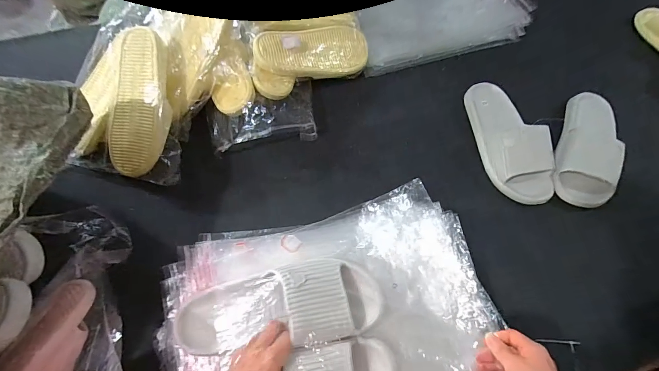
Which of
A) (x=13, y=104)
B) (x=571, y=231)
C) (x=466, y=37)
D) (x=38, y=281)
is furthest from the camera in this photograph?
(x=466, y=37)

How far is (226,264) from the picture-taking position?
0.48 metres

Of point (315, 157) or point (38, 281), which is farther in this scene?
point (315, 157)

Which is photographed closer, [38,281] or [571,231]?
[38,281]

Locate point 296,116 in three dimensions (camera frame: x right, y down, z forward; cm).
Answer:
(-6.2, -12.9, 60.2)

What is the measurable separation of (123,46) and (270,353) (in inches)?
21.28

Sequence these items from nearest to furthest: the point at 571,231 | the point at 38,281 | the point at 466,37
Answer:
1. the point at 38,281
2. the point at 571,231
3. the point at 466,37

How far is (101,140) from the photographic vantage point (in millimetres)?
586

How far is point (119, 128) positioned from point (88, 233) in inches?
7.45

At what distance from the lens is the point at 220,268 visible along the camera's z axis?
0.47m

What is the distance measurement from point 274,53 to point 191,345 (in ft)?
1.63

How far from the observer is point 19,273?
403 millimetres

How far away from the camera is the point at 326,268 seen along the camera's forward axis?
0.46m

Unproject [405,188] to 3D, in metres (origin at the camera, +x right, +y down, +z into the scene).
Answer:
(0.122, 0.005, 0.518)

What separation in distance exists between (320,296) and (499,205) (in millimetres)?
380

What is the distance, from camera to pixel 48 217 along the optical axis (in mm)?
435

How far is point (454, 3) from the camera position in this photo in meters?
0.80

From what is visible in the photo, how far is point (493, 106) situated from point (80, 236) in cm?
73.8

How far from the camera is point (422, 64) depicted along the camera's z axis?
74.3 cm

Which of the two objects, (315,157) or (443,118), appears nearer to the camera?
(315,157)

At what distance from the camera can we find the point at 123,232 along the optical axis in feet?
1.73

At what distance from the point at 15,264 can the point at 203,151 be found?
0.968 ft

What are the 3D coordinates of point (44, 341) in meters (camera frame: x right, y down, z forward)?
(-0.342, 0.187, 0.388)
